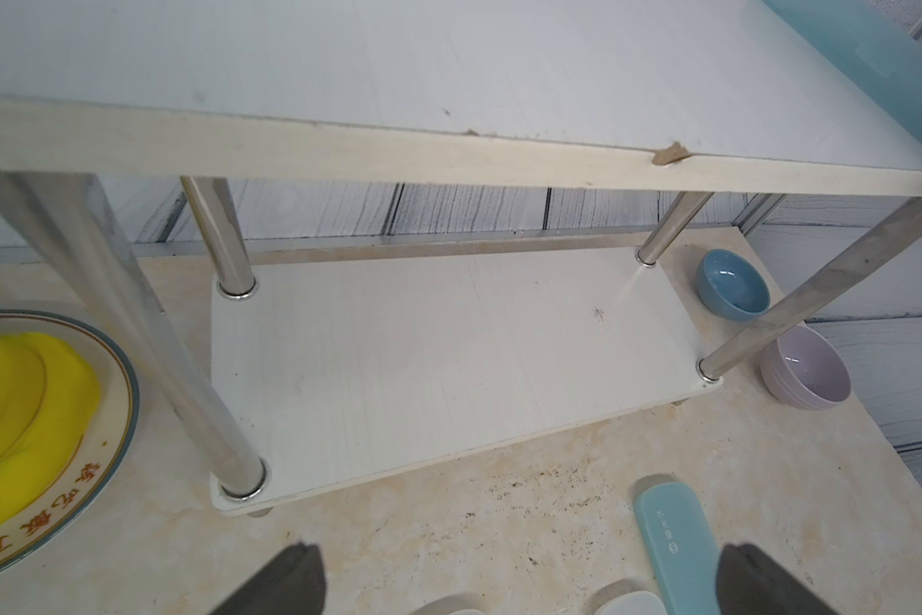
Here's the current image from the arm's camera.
1. Pushing it away from the image centre, which direction does the banana at x=11, y=484 go: right or left?
A. right
B. left
B.
2. To drag the banana at x=11, y=484 toward the centre of the photo, which way should it be pulled, right or left?
A. left
B. right
B.
3. To move the teal case at x=677, y=534 to the centre of the picture, should it be slid left or right?
A. right
B. left
B.
